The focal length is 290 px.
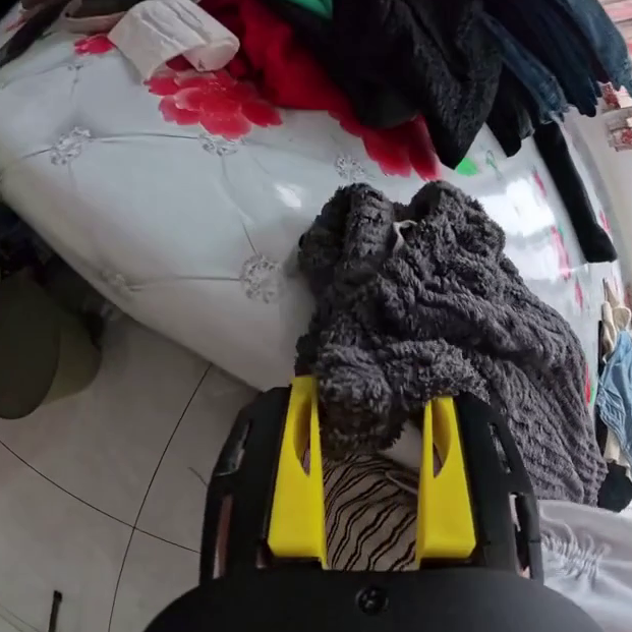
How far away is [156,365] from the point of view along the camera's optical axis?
81.3 cm

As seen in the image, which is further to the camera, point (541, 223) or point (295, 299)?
point (541, 223)

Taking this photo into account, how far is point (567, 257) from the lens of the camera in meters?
0.508

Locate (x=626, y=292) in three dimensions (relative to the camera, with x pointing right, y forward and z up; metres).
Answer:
(2.066, 1.211, 0.311)

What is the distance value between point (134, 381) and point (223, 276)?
2.618ft

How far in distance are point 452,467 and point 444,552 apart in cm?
2.6

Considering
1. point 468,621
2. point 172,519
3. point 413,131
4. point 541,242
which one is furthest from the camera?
point 172,519

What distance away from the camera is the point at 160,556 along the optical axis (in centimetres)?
64.7

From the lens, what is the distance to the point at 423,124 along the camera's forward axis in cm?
29.7

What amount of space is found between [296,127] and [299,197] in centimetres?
7.3

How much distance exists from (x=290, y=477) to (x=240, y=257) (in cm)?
14.2

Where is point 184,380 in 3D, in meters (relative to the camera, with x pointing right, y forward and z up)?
(-0.413, 0.843, -0.179)

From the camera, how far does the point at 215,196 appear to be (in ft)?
0.591

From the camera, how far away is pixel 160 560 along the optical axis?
0.642m

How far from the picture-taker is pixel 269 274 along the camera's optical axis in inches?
7.36

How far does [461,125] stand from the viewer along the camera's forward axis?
0.239m

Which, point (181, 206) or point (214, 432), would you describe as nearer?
point (181, 206)

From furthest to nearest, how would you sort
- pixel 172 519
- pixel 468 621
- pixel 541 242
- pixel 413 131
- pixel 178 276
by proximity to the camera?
1. pixel 172 519
2. pixel 541 242
3. pixel 413 131
4. pixel 178 276
5. pixel 468 621

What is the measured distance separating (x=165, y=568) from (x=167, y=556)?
0.050 meters

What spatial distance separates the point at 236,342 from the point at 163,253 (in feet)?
0.238

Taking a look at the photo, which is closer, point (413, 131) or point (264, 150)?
point (264, 150)

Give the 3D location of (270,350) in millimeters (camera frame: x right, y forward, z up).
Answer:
(-30, 187, -22)

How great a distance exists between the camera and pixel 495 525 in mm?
47
